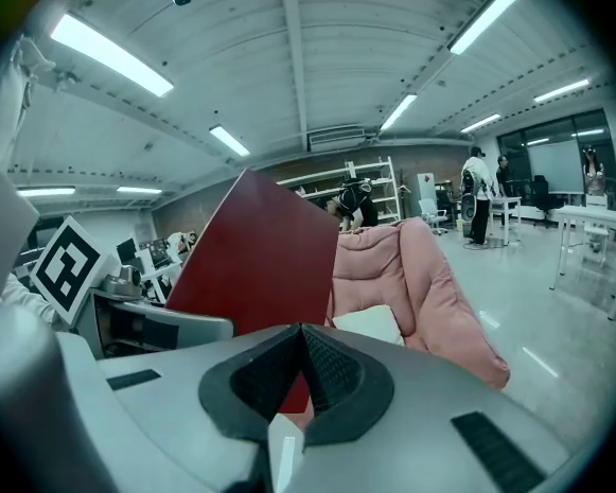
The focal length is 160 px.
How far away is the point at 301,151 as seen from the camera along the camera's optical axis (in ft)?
12.360

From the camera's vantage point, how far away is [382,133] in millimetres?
3145

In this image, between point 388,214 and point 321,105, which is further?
point 388,214

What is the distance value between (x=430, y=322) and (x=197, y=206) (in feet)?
17.775

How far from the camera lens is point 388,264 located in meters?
0.674

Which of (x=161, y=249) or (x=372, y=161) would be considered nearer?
(x=161, y=249)

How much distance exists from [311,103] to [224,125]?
4.971ft

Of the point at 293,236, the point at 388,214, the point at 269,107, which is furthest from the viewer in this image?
the point at 388,214

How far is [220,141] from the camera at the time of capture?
2.585 m

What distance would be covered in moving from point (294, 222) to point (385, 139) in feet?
15.375

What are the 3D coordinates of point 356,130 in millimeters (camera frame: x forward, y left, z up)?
(3050, -1091, 2565)

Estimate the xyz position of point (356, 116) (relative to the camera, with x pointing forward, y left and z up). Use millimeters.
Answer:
(2702, -1012, 2675)

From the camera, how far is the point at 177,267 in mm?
2072

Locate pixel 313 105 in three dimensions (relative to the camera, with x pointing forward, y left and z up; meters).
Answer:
(2.236, -0.105, 2.419)

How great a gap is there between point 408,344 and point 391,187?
3832 millimetres

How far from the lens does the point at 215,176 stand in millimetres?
3946

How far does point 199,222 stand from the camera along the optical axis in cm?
414.8

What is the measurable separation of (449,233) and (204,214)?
640.6 centimetres

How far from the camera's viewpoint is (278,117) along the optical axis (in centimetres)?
236.5

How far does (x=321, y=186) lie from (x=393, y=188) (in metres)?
1.721

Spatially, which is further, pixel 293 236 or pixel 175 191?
pixel 175 191

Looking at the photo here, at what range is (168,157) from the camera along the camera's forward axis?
7.658ft

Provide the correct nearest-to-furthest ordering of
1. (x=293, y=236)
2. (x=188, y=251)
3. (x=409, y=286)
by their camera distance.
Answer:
(x=293, y=236), (x=409, y=286), (x=188, y=251)
